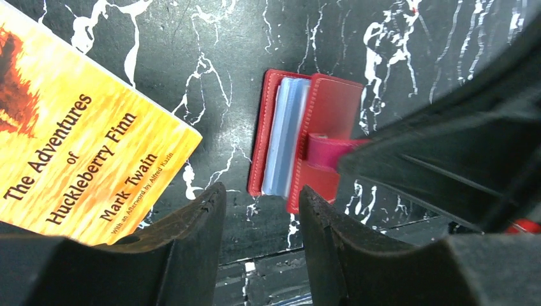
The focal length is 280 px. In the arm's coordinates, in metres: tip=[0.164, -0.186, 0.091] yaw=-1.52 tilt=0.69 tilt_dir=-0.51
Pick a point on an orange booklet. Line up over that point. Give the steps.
Orange booklet: at (96, 150)
Where the gripper would land: (223, 150)
Gap right in the picture ≈ -0.082 m
Gap up in the picture ≈ 0.016 m
Picture right, in the arm's axes = (cos(yaw), sin(yaw)) = (cos(-1.52), sin(-1.52)) = (0.051, -0.999)
Picture up, in the arm's axes = (-sin(yaw), cos(yaw)) = (0.999, 0.051)
Move = gap right × picture right + gap up × picture up = -0.082 × (0.051, -0.999) + 0.016 × (0.999, 0.051) = (0.012, 0.083) m
New position = tip + move = (0.164, -0.186) + (0.012, 0.083) = (0.176, -0.103) m
Length of the move = √(0.012² + 0.083²) = 0.084 m
Already lined up (within 0.02 m)? 0.084 ≥ 0.02, so no
